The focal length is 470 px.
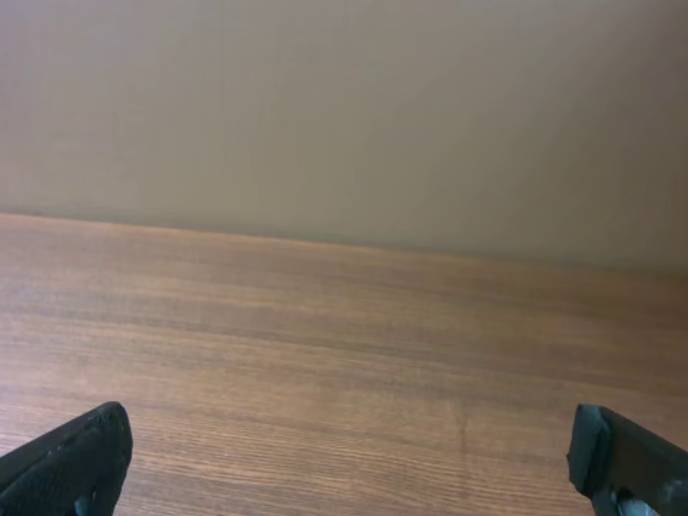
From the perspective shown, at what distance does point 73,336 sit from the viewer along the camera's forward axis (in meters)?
0.428

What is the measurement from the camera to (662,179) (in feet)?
1.876

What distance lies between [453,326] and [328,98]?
1.032ft

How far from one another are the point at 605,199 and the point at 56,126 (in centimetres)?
73.1

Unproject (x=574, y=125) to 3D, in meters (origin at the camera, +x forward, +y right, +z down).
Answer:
(0.556, 0.281, -0.162)

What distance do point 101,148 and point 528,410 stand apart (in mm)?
609

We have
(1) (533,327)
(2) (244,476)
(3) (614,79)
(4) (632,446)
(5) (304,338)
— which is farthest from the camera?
(3) (614,79)

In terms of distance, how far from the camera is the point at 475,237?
631 mm

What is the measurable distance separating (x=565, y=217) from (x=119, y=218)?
619mm

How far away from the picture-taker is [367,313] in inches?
19.15

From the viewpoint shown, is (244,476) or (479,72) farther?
(479,72)

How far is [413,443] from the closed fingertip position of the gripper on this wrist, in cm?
26.2

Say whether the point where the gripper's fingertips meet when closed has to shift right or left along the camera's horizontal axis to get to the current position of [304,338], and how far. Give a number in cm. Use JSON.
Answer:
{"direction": "left", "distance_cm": 3.9}

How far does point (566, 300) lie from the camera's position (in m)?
0.530

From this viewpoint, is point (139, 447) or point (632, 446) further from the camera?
point (139, 447)

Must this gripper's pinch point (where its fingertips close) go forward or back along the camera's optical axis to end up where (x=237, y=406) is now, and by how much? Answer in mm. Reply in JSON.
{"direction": "forward", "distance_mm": 263}

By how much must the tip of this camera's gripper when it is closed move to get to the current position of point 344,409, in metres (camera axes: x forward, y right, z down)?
(0.266, -0.002, 0.083)

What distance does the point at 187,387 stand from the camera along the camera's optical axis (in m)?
0.375

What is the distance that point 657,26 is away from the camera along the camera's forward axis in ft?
1.649

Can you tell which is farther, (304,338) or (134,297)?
(134,297)

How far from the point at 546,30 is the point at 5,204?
76.4 centimetres

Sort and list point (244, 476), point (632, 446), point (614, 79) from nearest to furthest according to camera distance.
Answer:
point (632, 446) < point (244, 476) < point (614, 79)

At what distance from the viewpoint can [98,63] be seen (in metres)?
0.587

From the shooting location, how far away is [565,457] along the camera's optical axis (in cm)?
32.6

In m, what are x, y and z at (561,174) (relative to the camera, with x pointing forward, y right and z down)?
(0.583, 0.278, -0.107)

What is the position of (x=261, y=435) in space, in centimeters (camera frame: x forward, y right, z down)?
(33.4, -5.9, 12.7)

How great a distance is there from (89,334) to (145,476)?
0.181m
